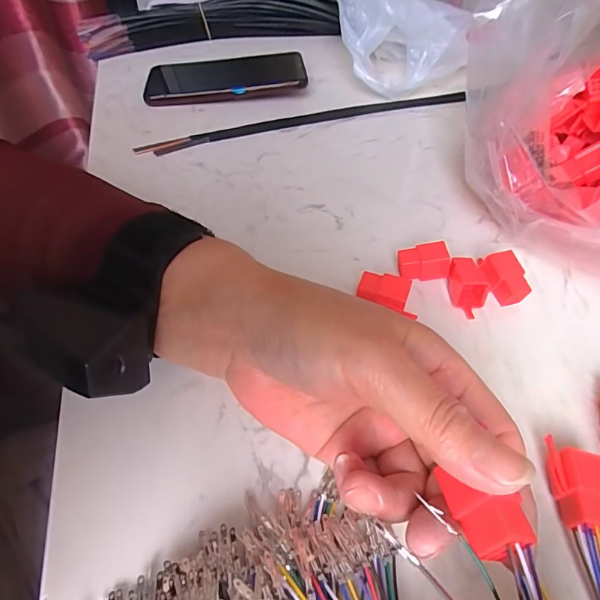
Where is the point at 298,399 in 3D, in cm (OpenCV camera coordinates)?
(-0.1, 4.2, 17.7)

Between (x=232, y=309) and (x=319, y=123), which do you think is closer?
(x=232, y=309)

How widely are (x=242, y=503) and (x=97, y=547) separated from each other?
0.200ft

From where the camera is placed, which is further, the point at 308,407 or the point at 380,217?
the point at 380,217

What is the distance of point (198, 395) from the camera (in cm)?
21.9

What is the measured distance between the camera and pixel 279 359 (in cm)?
15.5

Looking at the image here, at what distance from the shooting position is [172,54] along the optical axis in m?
0.495

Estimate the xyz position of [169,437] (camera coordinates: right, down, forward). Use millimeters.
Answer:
(-64, 67, 207)

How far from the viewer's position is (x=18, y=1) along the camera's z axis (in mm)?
652

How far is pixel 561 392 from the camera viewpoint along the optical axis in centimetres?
22.4

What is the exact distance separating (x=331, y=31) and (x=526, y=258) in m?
0.396

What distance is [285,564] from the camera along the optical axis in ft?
0.513

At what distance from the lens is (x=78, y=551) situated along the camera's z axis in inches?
6.88

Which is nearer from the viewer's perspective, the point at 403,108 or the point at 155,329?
the point at 155,329

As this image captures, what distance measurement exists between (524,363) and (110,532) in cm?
22.3

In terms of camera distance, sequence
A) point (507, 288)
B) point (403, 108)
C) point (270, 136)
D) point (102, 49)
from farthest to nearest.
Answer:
point (102, 49)
point (403, 108)
point (270, 136)
point (507, 288)

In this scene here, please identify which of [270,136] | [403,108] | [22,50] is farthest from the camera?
[22,50]

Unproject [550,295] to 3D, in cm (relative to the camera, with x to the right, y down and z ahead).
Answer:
(16.1, -0.3, 27.0)

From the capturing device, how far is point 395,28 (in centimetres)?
42.6

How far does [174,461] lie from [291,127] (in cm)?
30.6

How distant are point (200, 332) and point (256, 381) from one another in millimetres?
33

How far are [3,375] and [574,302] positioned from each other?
46.0 cm

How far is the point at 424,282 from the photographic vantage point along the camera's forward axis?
27.2cm
